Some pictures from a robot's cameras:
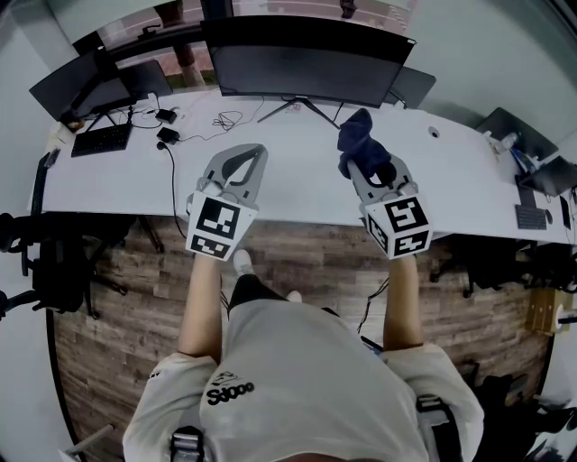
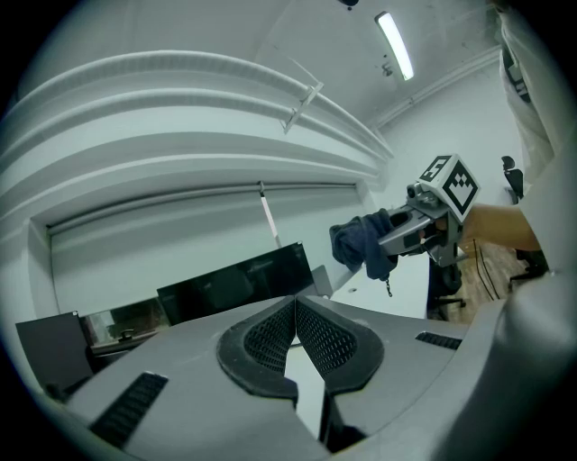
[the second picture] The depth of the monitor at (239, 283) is 0.472 metres.
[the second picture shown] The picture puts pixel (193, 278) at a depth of 0.389 metres.
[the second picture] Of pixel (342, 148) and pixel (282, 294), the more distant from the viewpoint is pixel (342, 148).
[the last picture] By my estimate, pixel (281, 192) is 1.279 metres from the camera.
